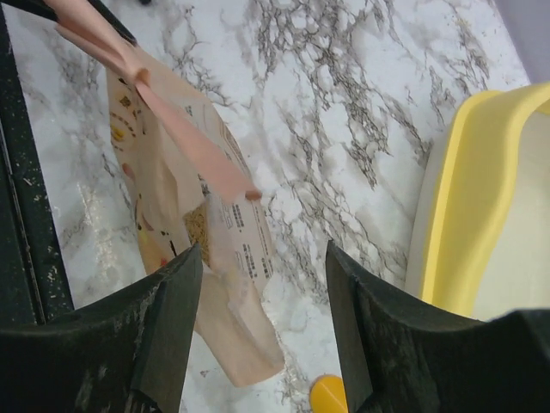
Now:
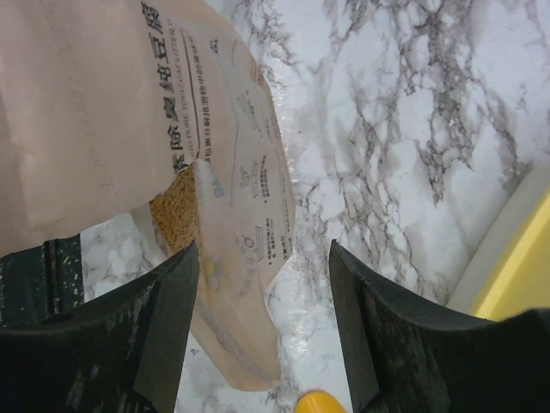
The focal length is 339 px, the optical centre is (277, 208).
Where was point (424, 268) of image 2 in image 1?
[381, 242]
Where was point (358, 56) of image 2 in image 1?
[279, 89]
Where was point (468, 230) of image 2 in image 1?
[404, 202]
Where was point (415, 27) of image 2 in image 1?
[316, 61]
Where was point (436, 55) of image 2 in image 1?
[338, 77]
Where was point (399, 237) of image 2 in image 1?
[352, 222]
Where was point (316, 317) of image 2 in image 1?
[305, 309]
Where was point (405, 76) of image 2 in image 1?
[319, 96]
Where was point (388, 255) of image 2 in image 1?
[349, 238]
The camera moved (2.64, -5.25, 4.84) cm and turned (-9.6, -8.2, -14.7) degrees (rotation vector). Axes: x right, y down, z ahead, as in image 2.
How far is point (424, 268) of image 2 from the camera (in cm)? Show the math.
Same point in image 1: (381, 242)
Lens distortion: small
Corrected for the turn = (381, 242) rotated by (9.6, 8.2, 14.7) degrees = (430, 219)
Shift in y = 219 - 268 = -49 px
Pixels from centre = 219 - 208 = 11 px
Depth = (focal length · move down - pixels from centre · move ahead) / shift = (339 · (-5.25) - 11 · 4.84) / (-49) = (-1779.75 - 53.24) / (-49) = -1832.99 / (-49) = 37.4 cm
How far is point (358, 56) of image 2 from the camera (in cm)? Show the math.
Same point in image 1: (279, 89)
Lens distortion: small
Corrected for the turn = (279, 89) rotated by (9.6, 8.2, 14.7) degrees = (371, 30)
Shift in y = 30 - 56 = -26 px
Pixels from centre = 30 - 208 = -178 px
Depth = (focal length · move down - pixels from centre · move ahead) / shift = (339 · (-5.25) - (-178) · 4.84) / (-26) = (-1779.75 - (-861.52)) / (-26) = -918.23 / (-26) = 35.3 cm
